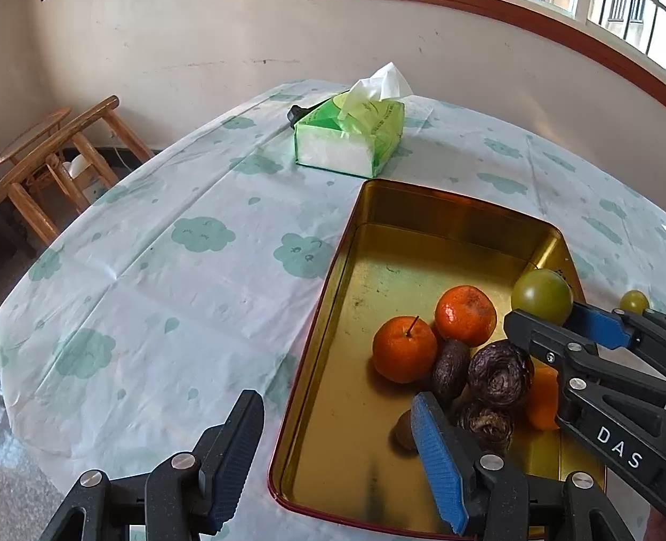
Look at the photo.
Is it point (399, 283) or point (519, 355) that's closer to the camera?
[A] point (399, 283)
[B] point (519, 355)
B

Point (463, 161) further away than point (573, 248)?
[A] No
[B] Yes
B

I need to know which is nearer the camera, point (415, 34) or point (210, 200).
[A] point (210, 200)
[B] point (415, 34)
A

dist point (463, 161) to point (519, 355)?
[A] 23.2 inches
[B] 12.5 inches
B

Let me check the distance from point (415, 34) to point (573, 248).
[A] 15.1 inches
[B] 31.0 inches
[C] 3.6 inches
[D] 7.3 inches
B

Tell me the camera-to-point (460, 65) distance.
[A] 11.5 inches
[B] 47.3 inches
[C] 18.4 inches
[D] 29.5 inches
D

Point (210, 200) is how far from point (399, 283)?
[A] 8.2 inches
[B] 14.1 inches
A

